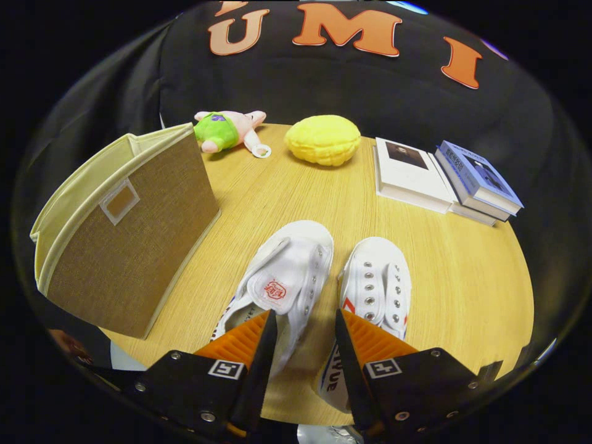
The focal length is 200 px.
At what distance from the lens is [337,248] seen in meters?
0.294

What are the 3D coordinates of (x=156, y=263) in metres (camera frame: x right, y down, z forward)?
(-0.169, 0.055, 0.197)

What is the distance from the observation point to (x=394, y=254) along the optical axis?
0.218m

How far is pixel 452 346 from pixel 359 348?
0.848ft

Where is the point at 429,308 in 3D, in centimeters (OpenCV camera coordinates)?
(19.6, 14.5, 22.5)

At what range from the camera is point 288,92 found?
55.5cm

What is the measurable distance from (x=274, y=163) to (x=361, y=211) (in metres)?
0.232

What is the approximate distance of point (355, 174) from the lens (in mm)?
430

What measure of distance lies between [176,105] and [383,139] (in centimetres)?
87.3

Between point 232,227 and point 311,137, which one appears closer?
point 232,227

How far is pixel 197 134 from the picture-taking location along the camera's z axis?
0.398 meters

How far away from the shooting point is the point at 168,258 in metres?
0.220

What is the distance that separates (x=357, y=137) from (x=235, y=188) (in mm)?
280

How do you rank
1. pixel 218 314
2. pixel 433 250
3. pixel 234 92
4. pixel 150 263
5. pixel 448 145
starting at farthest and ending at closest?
pixel 234 92, pixel 448 145, pixel 433 250, pixel 218 314, pixel 150 263

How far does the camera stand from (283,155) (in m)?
0.477

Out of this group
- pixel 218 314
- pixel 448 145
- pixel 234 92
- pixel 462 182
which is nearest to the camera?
pixel 218 314

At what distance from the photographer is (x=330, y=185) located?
0.396 m

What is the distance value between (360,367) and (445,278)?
294 millimetres

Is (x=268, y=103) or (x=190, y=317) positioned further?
(x=268, y=103)

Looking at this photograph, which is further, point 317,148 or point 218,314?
point 317,148

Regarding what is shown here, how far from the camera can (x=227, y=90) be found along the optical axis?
1.912 feet

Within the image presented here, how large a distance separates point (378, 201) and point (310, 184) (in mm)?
142

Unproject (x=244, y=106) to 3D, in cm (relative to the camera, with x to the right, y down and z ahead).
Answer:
(-20.1, -50.1, 63.4)
